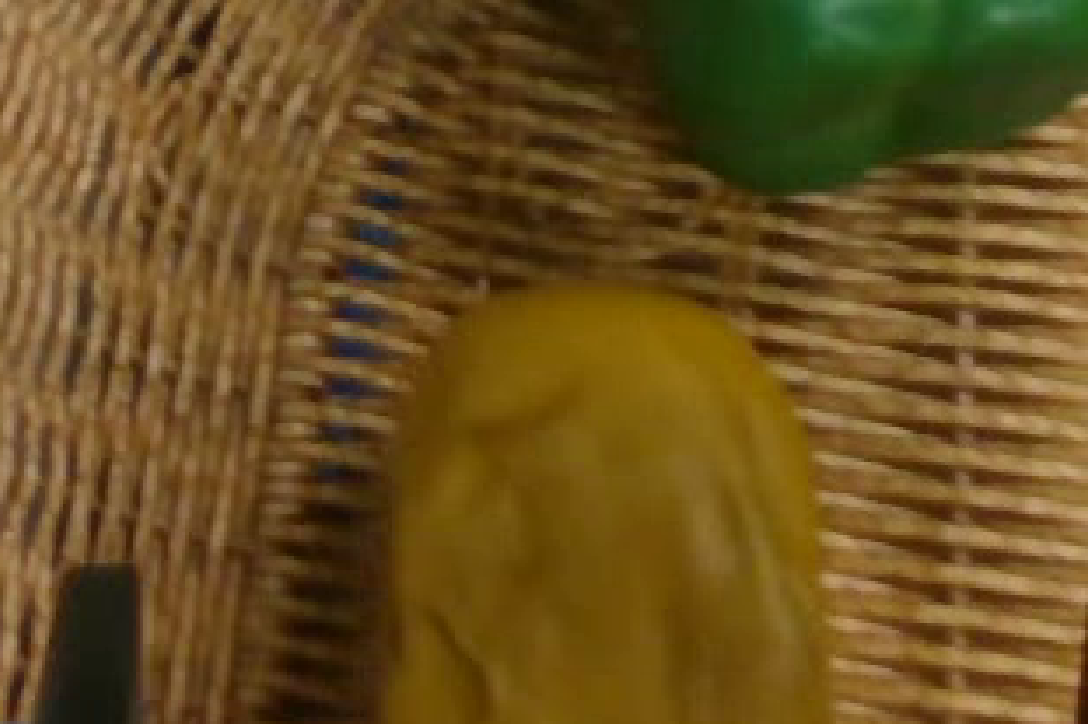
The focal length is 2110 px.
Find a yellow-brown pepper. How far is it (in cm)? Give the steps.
Position in the image: (620, 624)
Edge pixels: (387, 635), (828, 618)
Apparent size = √((828 - 387)² + (635 - 618)²) = 441 px
Real size ≈ 4.6 cm
Depth = focal length · real size / apparent size = 2110 · 4.6 / 441 = 22.0 cm
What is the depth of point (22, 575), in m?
0.26
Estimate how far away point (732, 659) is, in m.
0.21
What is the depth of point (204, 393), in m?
0.28
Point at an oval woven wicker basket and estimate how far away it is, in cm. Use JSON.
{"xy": [75, 117], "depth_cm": 27.5}
